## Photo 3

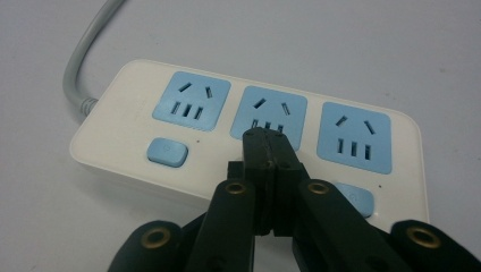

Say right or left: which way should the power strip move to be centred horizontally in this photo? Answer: right
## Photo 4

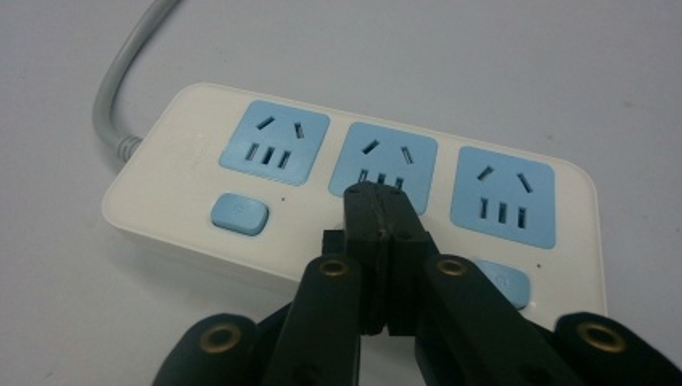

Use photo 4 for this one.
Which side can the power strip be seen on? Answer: left
